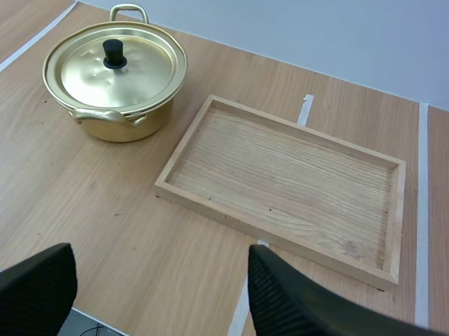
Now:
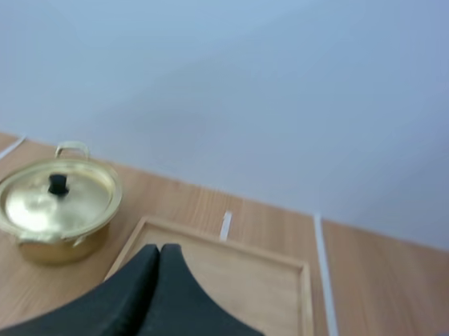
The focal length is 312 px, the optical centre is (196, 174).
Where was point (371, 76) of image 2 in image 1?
out of view
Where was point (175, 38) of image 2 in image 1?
out of view
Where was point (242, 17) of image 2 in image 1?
out of view
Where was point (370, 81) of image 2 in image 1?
out of view
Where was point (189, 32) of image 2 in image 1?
out of view
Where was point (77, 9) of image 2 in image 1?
out of view
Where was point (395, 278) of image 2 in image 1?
out of view
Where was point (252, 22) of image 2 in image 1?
out of view
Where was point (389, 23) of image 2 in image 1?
out of view
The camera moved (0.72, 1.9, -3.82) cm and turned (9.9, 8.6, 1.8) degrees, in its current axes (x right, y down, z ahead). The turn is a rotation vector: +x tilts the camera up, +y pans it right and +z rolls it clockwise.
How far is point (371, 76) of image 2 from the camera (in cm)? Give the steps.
In image 1: out of view, so can't triangulate
Estimated depth ≈ 40.2 cm
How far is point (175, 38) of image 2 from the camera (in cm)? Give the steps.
In image 1: out of view, so can't triangulate
Estimated depth ≈ 42.5 cm
